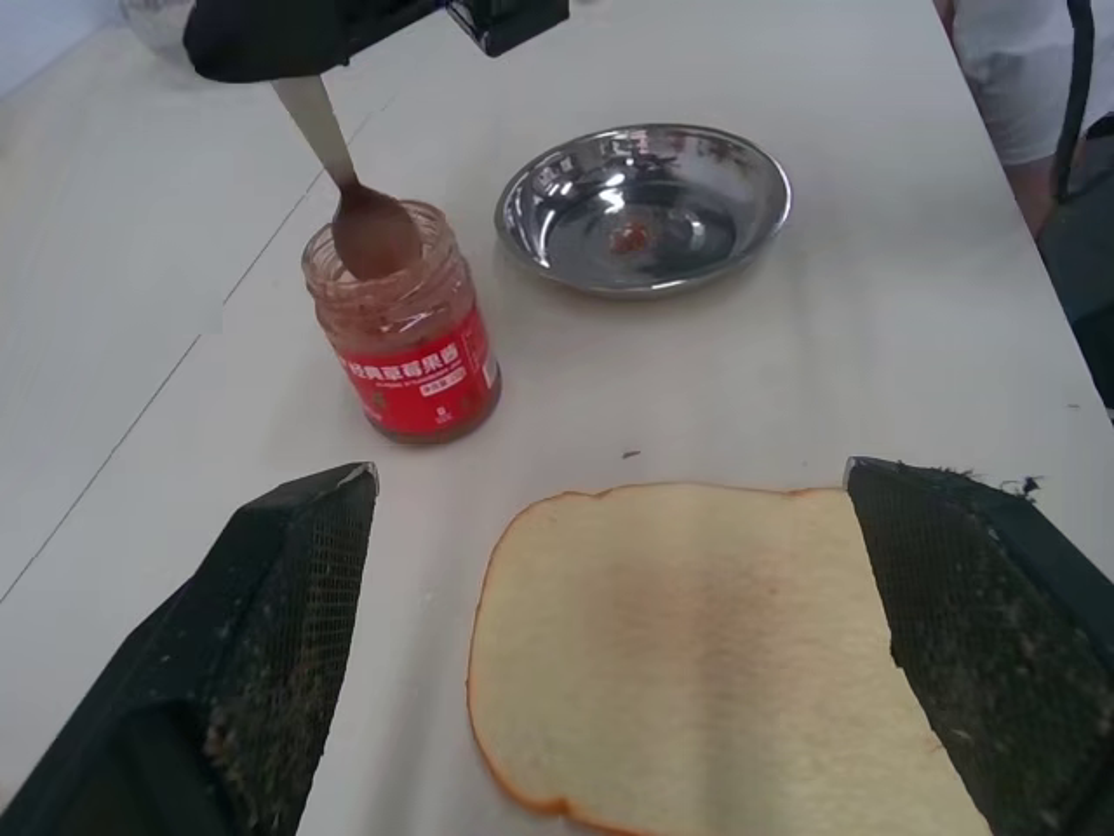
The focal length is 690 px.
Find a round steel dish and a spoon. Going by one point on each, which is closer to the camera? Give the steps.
Round steel dish: at (639, 209), depth ≈ 35.7 cm
Spoon: at (376, 239), depth ≈ 22.4 cm
Compare the depths: 22.4 < 35.7
Closer to the camera: spoon
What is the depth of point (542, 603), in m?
0.220
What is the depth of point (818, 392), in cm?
27.3
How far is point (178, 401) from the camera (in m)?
0.337
